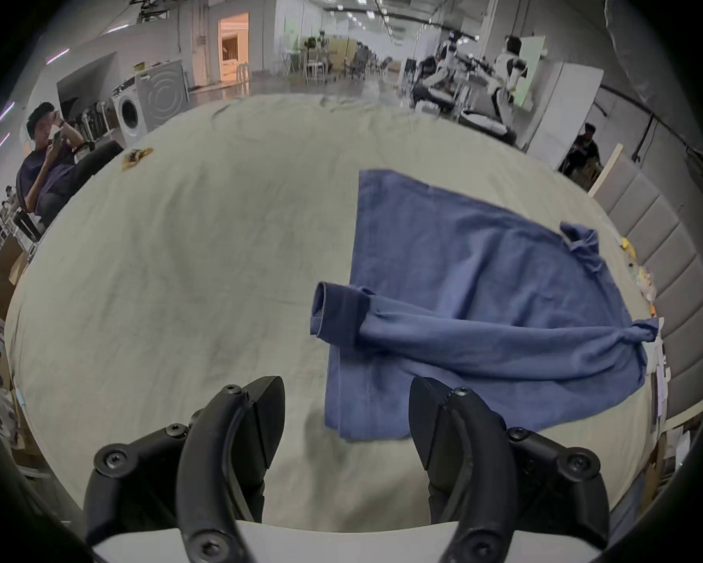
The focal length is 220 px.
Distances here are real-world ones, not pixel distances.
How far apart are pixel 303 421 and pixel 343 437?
0.027 metres

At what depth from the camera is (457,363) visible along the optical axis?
141mm

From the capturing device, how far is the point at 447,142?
448 millimetres

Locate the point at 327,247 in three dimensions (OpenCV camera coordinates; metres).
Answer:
(-0.022, -0.032, 0.204)

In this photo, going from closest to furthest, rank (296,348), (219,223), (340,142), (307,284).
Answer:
(296,348) < (307,284) < (219,223) < (340,142)

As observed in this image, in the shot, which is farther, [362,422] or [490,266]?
[490,266]

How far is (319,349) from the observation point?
0.151 metres

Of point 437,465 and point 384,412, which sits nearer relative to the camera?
point 437,465

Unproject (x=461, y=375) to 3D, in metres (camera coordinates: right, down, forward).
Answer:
(0.083, 0.070, 0.145)

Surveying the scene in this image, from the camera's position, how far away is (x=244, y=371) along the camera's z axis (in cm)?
13.4

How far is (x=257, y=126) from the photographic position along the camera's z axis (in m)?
0.383

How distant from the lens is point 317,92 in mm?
2850

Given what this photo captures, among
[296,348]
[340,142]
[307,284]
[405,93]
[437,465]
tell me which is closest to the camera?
[437,465]

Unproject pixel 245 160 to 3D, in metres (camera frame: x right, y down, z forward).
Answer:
(-0.165, -0.189, 0.288)

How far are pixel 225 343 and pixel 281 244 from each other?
0.103 metres

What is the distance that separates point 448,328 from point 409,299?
1.84 inches

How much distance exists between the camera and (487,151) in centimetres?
48.9

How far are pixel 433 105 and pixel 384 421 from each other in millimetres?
3636

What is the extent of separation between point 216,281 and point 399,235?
180 mm

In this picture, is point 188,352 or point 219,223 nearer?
point 188,352

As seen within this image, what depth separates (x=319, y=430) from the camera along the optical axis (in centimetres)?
12.0

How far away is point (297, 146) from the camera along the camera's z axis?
0.326 m

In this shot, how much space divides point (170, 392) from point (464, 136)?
2.700ft
